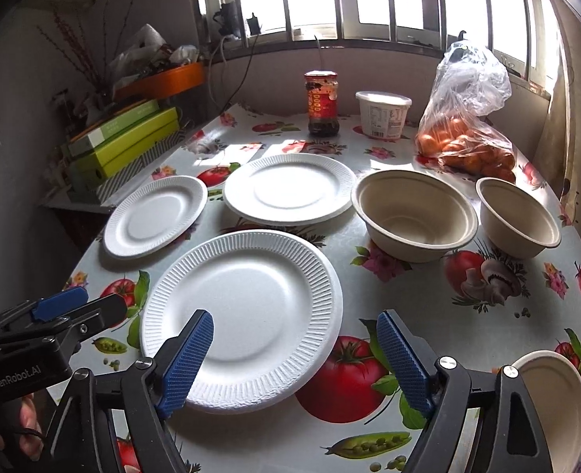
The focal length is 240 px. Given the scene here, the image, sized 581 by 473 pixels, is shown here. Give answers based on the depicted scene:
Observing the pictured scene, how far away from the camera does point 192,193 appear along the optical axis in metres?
0.342

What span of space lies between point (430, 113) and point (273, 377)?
0.458 metres

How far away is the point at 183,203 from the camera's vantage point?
0.334 metres

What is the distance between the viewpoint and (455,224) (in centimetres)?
21.2

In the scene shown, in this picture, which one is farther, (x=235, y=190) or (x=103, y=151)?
(x=103, y=151)

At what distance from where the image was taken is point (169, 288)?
21.2 cm

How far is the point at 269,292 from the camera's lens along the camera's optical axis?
0.665ft

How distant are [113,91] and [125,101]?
15.8 cm

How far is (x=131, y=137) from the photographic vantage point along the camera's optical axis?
44.9 cm

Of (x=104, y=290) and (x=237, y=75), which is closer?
(x=104, y=290)

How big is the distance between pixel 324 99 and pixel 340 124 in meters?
0.125

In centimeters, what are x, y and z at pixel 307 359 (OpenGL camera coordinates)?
(1.1, -7.9, -14.3)

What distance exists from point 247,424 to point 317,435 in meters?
0.048

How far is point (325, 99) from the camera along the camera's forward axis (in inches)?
16.49

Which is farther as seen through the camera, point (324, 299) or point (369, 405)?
point (324, 299)

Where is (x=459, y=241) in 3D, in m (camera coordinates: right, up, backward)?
(0.140, -0.002, -0.167)

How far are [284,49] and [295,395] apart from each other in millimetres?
750

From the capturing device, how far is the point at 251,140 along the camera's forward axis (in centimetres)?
50.1

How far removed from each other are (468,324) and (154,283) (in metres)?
0.313

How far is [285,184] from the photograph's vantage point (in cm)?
33.0

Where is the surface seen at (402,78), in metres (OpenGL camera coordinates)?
(0.292, 0.419, -0.493)

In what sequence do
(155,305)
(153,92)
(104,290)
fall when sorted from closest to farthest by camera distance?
(155,305) → (104,290) → (153,92)

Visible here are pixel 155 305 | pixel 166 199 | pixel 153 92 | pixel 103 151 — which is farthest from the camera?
pixel 153 92
